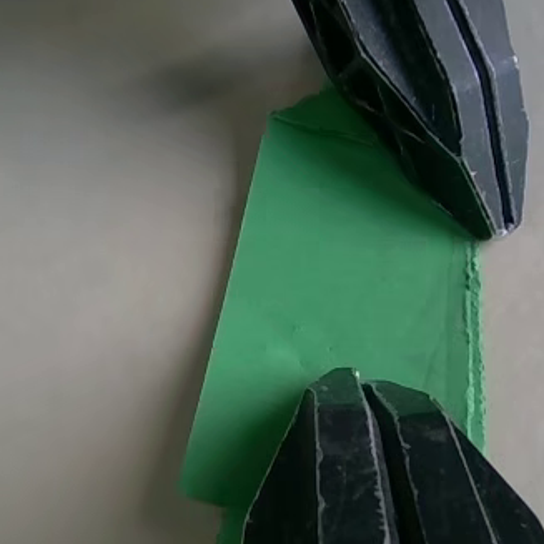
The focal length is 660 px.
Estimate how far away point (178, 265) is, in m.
0.122
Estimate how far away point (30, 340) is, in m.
0.115
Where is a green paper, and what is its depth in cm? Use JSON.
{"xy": [355, 275], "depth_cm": 12.1}
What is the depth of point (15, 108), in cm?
13.7
